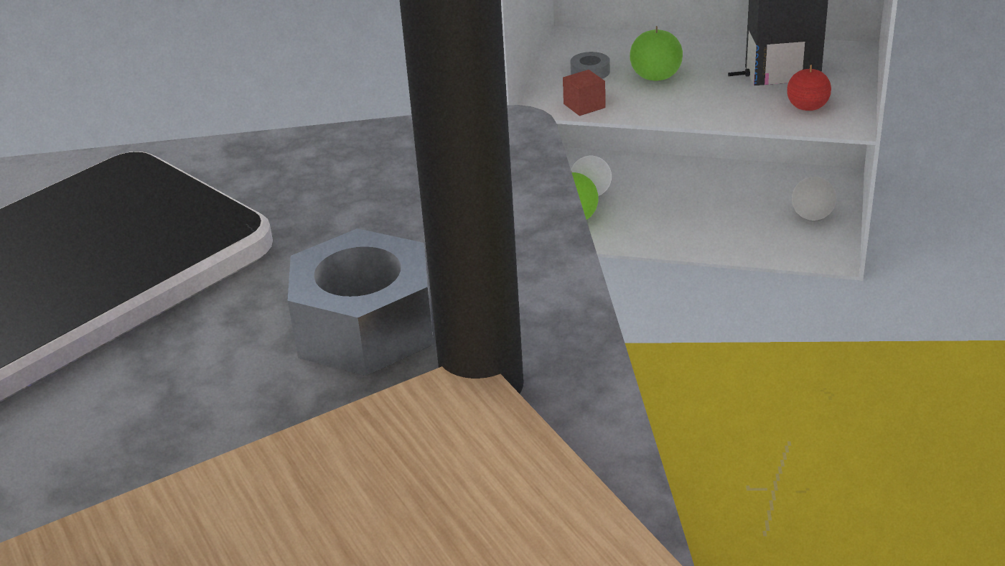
Query: The nut @ (x=362, y=319): more than 56cm from the lens or not? Reply YES or NO.
Result: NO
Query: Let me know the depth of the surface at (x=110, y=85). (in cm)
Result: 258.3cm
Query: What's the range from the camera to the surface at (x=179, y=508) (cm)?
Result: 26.2cm
Query: Between the surface at (x=454, y=165) and the surface at (x=967, y=208), which is further from where the shot was taken?
Result: the surface at (x=967, y=208)
Query: What is the distance between the camera and the surface at (x=377, y=451) (cm)?
Result: 27.2cm
Query: What is the depth value of the surface at (x=512, y=75) (cm)?
Result: 190.4cm
Query: how far the nut @ (x=362, y=319) from the surface at (x=110, y=85)
(in cm)
Result: 243.0cm
Query: Report the point-to-point distance between the surface at (x=454, y=165) and the surface at (x=179, y=508). (in cm)
Result: 8.6cm
